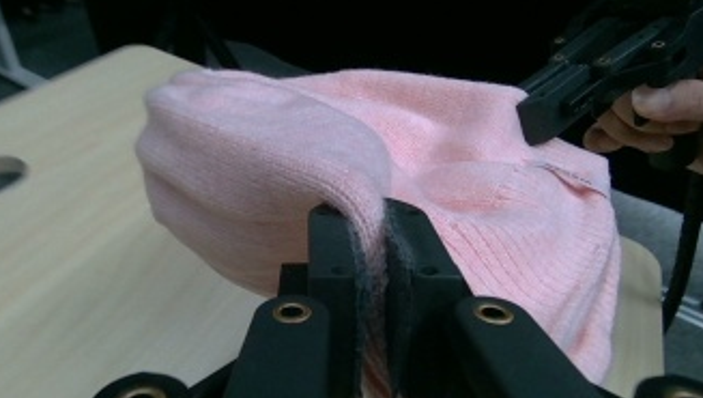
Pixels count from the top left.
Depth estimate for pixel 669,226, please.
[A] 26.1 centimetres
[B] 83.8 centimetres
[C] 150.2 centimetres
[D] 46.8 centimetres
[C] 150.2 centimetres

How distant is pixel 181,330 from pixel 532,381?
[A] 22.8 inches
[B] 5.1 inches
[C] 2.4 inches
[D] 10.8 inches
[D] 10.8 inches

